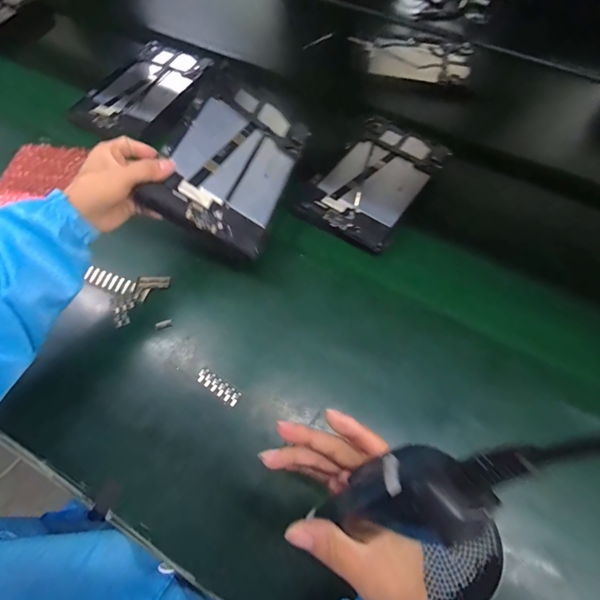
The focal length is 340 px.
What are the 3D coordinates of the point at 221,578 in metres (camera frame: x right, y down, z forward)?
(-0.078, 0.276, 0.341)

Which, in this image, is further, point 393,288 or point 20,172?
point 20,172

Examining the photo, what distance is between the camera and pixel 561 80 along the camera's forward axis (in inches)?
30.12

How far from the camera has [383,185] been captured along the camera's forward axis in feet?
1.710

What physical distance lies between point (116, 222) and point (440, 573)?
19.42 inches

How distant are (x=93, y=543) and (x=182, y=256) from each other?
0.335 metres

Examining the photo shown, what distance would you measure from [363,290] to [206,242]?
0.232m

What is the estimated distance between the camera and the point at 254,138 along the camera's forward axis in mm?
461

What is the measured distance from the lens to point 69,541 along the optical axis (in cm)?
30.3

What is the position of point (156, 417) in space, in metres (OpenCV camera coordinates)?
(-0.168, 0.138, 0.405)

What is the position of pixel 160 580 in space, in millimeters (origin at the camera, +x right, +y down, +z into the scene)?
(-134, 270, 332)

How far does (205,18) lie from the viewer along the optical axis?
0.906m

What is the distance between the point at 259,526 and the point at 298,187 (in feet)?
1.428

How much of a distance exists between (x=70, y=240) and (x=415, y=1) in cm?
93.6

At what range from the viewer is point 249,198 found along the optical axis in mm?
433

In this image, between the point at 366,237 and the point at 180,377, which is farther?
the point at 366,237

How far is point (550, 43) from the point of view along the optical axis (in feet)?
2.626

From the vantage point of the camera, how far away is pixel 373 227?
1.598 feet

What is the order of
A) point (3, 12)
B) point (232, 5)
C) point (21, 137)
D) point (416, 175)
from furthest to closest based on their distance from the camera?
point (232, 5)
point (3, 12)
point (21, 137)
point (416, 175)

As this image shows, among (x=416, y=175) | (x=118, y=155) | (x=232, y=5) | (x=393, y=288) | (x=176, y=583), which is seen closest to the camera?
(x=176, y=583)

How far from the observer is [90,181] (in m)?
0.346

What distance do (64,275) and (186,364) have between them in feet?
0.537

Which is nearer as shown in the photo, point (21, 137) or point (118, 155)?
point (118, 155)
